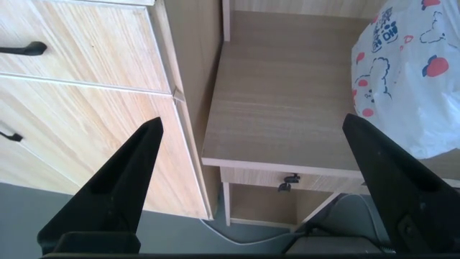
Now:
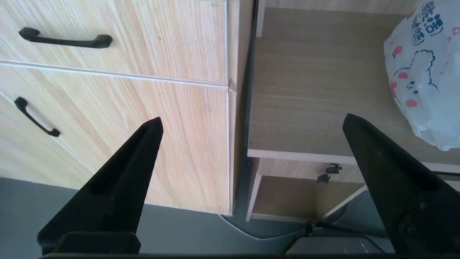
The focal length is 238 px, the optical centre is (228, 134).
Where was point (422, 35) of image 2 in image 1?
[379, 42]
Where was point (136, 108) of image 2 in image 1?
[90, 115]
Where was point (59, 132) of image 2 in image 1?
[21, 137]
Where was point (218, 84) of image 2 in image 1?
[161, 92]
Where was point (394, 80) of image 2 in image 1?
[355, 88]
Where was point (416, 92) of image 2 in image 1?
[373, 101]
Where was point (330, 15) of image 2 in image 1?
[303, 19]
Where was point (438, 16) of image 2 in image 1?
[394, 23]
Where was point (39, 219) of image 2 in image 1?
[18, 222]
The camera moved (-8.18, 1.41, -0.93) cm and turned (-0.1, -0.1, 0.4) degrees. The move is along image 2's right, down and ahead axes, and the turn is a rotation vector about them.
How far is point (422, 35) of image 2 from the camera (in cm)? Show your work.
In image 1: (379, 42)
Lens distortion: small
Corrected for the turn = (379, 42) rotated by (0.1, 0.1, -0.4) degrees = (379, 40)
Shift in x = 379 − 422 = -43 px
Pixels from centre = 379 − 228 = 151 px
Depth = (focal length × move right − pixels from centre × move ahead) / shift = (238 × (-8.18) − 151 × (-0.93)) / (-43) = (-1946.84 − (-140.43)) / (-43) = -1806.41 / (-43) = 42.0 cm
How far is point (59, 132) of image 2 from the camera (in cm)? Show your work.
In image 1: (21, 137)
Lens distortion: small
Corrected for the turn = (21, 137) rotated by (0.1, 0.1, -0.4) degrees = (22, 138)
Shift in x = 22 − 59 = -37 px
Pixels from centre = 22 − 228 = -206 px
Depth = (focal length × move right − pixels from centre × move ahead) / shift = (238 × (-8.18) − (-206) × (-0.93)) / (-37) = (-1946.84 − 191.58) / (-37) = -2138.42 / (-37) = 57.8 cm
